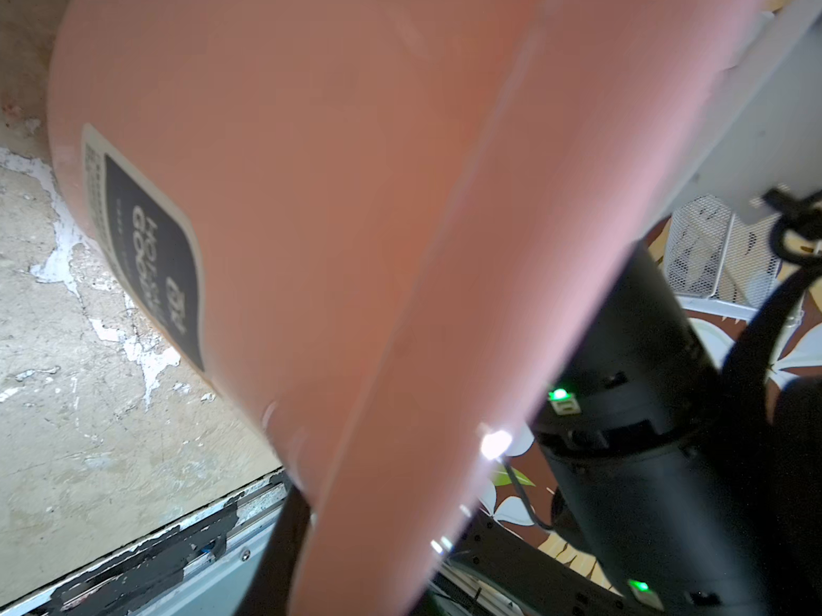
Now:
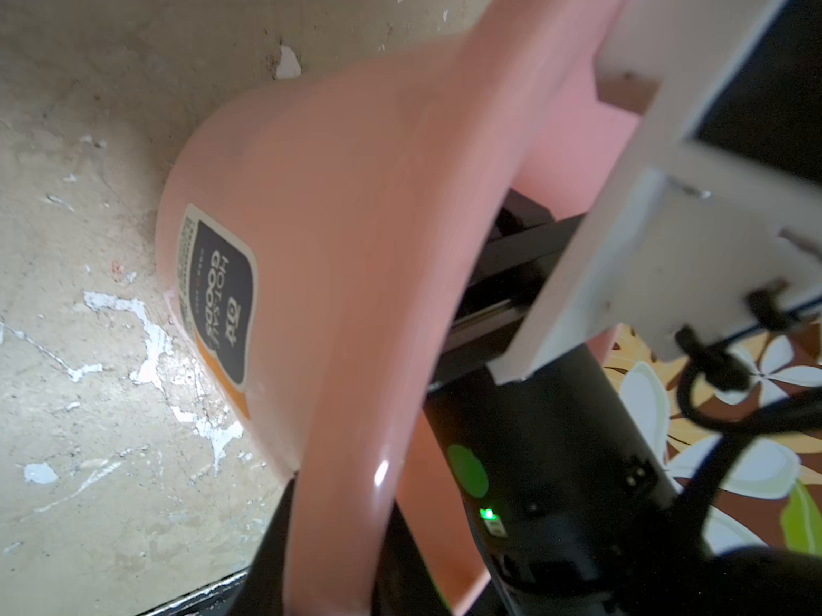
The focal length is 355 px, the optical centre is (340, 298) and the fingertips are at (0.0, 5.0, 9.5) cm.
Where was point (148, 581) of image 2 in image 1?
[57, 543]
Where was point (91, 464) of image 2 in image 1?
out of view
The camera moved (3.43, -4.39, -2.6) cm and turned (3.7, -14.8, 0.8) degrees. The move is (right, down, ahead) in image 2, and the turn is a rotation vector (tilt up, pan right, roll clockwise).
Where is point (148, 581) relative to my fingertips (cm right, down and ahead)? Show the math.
In image 1: (57, 543)
Lens distortion: small, but non-square pixels can throw off triangulation
Depth: about 26.1 cm
Right of the camera: about -14.1 cm
Down from the camera: about 19.6 cm
Offset = (right, down, depth) - fingertips = (-14.1, 19.6, 26.1) - (0.0, 5.0, 9.5) = (-14.1, 14.6, 16.6) cm
Between the fingers? no
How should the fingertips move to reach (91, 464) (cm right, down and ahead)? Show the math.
In image 1: out of view, so can't triangulate
Depth: about 21.8 cm
Right of the camera: about -15.3 cm
Down from the camera: about 9.6 cm
Offset = (right, down, depth) - fingertips = (-15.3, 9.6, 21.8) - (0.0, 5.0, 9.5) = (-15.3, 4.6, 12.3) cm
Between the fingers? no
